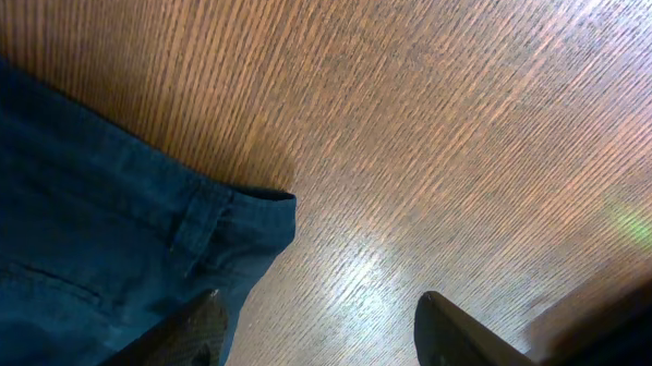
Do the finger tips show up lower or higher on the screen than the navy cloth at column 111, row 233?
lower

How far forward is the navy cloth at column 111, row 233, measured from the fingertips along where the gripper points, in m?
0.056 meters

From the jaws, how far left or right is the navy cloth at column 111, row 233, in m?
0.090 meters left

